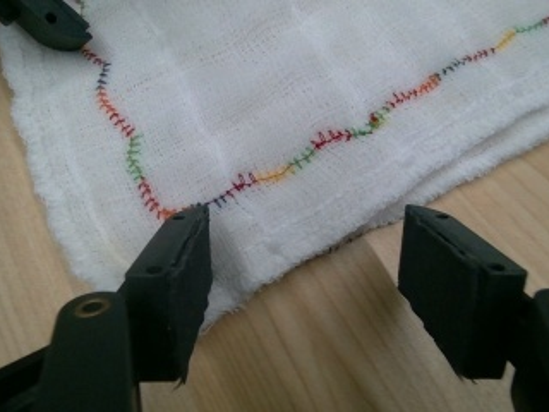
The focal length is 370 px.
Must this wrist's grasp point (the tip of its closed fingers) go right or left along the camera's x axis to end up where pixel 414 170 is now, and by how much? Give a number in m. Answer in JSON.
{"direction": "right", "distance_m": 0.038}

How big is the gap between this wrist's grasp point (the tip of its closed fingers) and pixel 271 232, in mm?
10

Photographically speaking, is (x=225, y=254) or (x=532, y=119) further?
(x=532, y=119)

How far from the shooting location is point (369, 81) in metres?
0.138

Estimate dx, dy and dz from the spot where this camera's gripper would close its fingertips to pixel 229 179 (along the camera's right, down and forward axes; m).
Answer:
(-0.023, -0.017, 0.003)

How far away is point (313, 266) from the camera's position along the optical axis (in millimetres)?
112

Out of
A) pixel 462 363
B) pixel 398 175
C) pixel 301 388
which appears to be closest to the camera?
pixel 462 363

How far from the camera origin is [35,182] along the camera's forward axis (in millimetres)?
118

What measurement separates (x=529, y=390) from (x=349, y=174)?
77mm

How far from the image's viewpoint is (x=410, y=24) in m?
0.146

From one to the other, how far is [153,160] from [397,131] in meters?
0.084

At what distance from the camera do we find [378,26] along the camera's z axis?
146 mm

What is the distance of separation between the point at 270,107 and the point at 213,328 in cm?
7.6

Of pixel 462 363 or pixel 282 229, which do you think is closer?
pixel 462 363

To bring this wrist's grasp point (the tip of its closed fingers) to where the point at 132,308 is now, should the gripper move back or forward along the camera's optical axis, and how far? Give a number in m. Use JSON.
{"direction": "back", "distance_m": 0.048}

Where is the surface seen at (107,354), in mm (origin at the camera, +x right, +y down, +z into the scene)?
(-24, 21, 52)

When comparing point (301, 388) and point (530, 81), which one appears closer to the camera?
point (301, 388)

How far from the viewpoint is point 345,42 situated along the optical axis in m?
0.144

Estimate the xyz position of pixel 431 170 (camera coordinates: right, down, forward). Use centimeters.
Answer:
(5.3, -1.2, 12.5)

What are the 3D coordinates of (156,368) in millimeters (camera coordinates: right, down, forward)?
(-21, 29, 66)

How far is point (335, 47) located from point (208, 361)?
0.119 meters

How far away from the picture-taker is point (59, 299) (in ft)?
0.346

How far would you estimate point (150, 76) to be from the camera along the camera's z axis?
0.135 metres

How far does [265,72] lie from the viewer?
0.448 feet

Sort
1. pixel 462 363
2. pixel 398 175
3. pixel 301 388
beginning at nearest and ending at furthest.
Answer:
pixel 462 363, pixel 301 388, pixel 398 175

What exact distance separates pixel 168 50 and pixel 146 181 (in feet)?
0.180

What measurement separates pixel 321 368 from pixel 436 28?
5.22 inches
